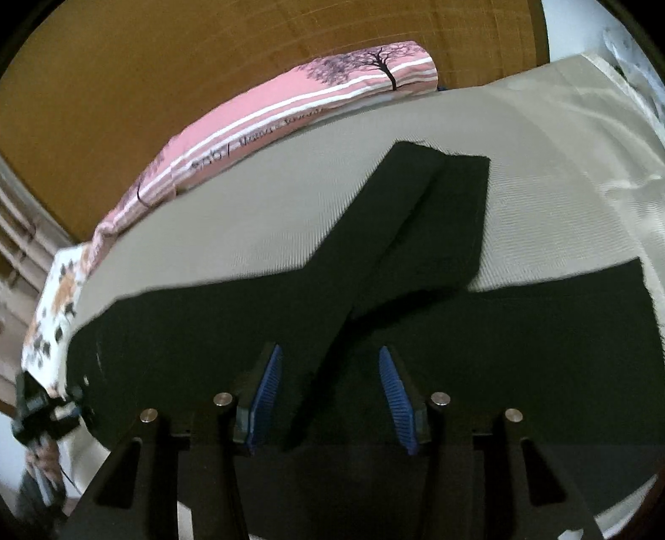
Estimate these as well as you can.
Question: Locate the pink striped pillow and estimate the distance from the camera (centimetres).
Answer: (289, 111), 37 centimeters

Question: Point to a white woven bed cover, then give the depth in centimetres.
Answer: (247, 224), 31 centimeters

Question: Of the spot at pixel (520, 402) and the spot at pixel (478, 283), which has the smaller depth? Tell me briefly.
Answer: The spot at pixel (520, 402).

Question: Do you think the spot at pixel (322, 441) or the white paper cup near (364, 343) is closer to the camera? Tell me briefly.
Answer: I can't spot any white paper cup.

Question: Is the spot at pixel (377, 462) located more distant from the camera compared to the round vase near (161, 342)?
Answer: The camera can't see the round vase from here.

